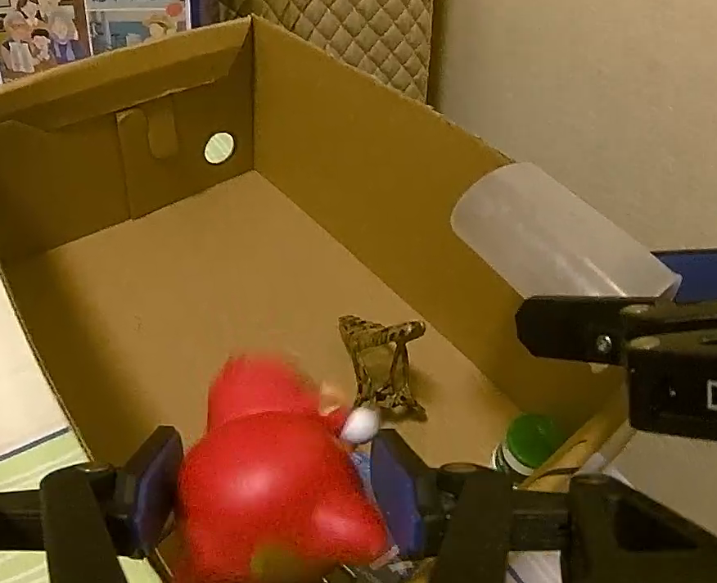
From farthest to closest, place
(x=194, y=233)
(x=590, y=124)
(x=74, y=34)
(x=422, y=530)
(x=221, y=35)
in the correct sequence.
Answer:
(x=590, y=124) → (x=74, y=34) → (x=194, y=233) → (x=221, y=35) → (x=422, y=530)

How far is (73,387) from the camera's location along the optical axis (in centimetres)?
30.7

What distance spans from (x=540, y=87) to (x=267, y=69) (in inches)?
21.05

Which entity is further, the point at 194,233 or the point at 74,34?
the point at 74,34

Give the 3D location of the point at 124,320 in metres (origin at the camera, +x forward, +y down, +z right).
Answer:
(0.349, 0.018, -0.140)

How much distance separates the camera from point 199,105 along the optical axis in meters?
0.393

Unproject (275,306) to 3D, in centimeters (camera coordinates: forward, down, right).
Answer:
(37.3, 0.9, -5.1)

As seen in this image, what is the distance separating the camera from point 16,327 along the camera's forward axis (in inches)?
13.18

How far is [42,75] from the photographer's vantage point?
12.04 inches

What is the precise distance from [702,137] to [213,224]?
579 millimetres

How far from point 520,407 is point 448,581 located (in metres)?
0.278

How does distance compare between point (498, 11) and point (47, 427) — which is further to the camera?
point (498, 11)

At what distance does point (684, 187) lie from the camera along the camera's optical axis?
0.685 m

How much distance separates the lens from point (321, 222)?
1.400ft

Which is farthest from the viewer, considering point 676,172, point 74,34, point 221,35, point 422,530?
point 676,172

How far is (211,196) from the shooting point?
0.440 m

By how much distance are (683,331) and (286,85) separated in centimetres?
32.2

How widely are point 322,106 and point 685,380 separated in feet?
0.995

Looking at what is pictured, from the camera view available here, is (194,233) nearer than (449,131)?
No

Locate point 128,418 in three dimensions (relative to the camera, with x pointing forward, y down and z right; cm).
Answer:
(30.2, 6.7, -12.0)

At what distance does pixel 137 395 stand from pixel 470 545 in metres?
0.272

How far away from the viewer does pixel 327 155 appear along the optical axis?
15.18 inches

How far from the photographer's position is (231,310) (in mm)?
367
